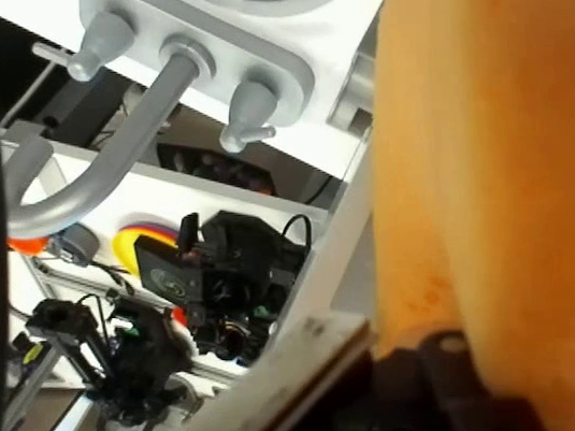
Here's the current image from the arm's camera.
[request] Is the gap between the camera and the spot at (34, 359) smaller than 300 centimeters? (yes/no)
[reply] yes
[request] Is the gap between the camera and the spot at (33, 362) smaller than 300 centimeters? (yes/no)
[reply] yes
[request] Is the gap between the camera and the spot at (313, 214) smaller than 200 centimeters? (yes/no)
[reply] yes
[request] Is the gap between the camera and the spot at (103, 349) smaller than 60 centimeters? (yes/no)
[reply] no
